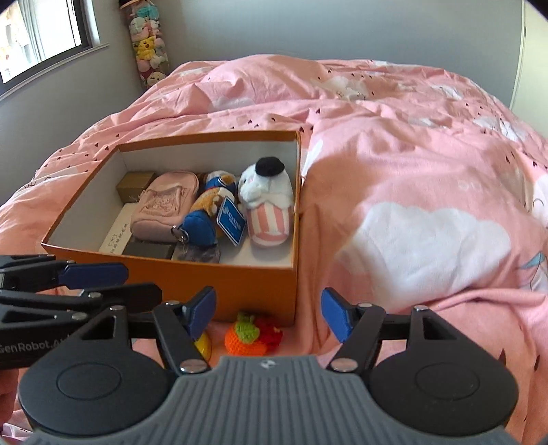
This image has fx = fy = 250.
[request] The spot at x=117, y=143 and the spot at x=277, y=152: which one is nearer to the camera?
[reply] The spot at x=277, y=152 is the nearer one.
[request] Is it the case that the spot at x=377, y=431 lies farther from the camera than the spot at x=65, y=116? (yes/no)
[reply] No.
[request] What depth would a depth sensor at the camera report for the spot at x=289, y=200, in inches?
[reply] Roughly 12.3 in.
